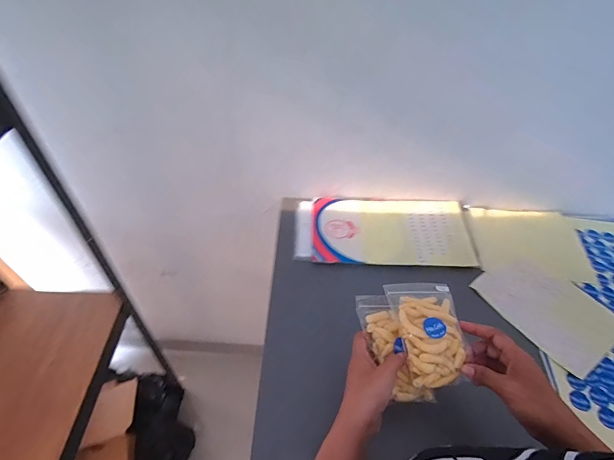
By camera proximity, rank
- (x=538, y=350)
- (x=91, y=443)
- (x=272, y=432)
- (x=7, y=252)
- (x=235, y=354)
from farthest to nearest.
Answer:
(x=235, y=354) > (x=91, y=443) > (x=7, y=252) > (x=538, y=350) > (x=272, y=432)

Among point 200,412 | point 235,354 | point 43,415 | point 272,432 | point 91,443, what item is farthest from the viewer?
point 235,354

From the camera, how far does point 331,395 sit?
22.77 inches

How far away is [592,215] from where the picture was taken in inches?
31.97

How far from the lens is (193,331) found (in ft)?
4.257

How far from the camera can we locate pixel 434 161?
740mm

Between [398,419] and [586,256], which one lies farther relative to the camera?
[586,256]

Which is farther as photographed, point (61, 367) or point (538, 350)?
point (61, 367)

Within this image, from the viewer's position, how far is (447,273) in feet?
2.250

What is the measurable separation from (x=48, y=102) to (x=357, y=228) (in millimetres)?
591

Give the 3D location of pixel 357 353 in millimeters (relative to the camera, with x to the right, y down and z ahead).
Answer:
(65, 158, 479)

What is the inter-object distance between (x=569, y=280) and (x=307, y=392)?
519 millimetres

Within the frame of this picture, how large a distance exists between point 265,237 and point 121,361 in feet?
2.373

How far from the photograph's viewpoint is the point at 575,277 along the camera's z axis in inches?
27.37

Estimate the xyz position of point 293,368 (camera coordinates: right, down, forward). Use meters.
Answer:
(-0.022, 0.219, 0.597)

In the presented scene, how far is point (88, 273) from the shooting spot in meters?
1.034

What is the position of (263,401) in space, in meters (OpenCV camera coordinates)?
(-0.063, 0.251, 0.552)

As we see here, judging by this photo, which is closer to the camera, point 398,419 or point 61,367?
point 398,419

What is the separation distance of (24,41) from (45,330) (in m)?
0.561

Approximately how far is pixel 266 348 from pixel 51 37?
0.579 metres

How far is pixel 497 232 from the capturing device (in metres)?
0.756

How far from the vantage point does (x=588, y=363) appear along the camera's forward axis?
58.3 cm

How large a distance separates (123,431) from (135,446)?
5.4cm
